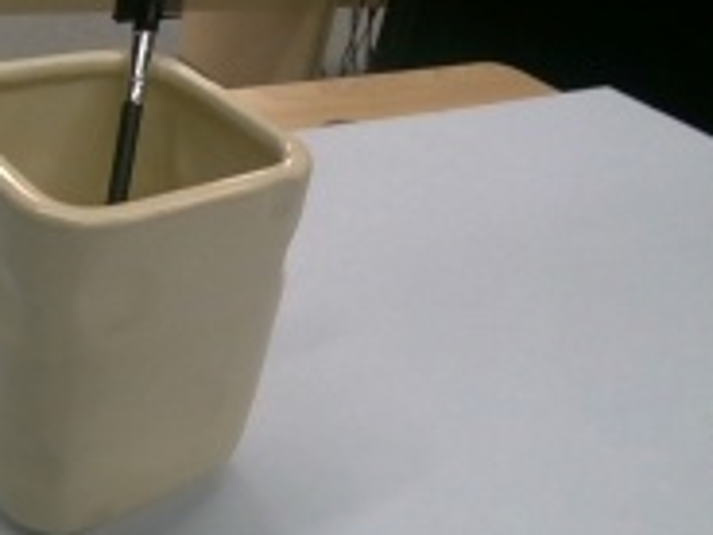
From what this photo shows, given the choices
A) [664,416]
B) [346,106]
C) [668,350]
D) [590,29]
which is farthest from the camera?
[590,29]

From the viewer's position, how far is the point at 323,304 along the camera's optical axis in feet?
1.167

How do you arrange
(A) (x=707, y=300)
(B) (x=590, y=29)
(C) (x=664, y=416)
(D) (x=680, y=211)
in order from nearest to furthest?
(C) (x=664, y=416), (A) (x=707, y=300), (D) (x=680, y=211), (B) (x=590, y=29)

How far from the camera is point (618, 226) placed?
492mm

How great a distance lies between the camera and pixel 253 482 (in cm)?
26.2

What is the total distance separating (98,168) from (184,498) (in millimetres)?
104

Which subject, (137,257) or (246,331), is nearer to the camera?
(137,257)

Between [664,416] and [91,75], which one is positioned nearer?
[91,75]

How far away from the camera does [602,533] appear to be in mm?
286

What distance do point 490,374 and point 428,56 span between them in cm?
138.6

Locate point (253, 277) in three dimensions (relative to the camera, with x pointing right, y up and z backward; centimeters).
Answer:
(-2.6, -0.3, -21.0)

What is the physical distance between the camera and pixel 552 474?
30.3 centimetres

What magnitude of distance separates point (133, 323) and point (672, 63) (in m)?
1.261

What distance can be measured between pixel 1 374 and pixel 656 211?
42.2cm

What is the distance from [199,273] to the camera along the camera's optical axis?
192mm

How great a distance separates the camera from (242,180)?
0.632ft

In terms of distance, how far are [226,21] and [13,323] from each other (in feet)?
7.281

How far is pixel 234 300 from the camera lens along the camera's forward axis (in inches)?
8.17

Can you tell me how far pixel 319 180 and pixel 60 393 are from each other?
28.0 cm

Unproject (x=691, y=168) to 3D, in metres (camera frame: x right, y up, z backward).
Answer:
(0.215, 0.064, -0.592)

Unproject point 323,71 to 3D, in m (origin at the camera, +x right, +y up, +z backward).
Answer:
(-0.089, 0.476, -2.090)

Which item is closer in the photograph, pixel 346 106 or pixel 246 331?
pixel 246 331

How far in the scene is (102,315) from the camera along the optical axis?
0.583 ft
